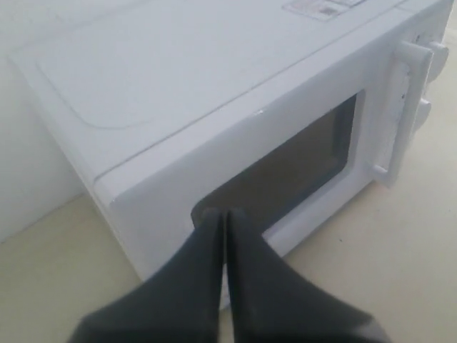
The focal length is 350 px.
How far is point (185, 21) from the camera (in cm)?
44.2
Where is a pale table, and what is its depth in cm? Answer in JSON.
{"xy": [400, 271], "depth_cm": 44.5}
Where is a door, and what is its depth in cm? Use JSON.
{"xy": [235, 153], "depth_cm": 29.6}
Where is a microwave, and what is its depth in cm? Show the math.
Location: (179, 79)
Opposite edges: (64, 153), (426, 91)
Span in pixels = √((426 - 64)² + (153 - 91)²) = 367 px
Real span ≈ 36.7 cm
Depth = focal length × real span / span in pixels = 350 × 36.7 / 367 = 35.0 cm
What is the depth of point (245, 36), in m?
0.387
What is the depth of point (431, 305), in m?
0.410
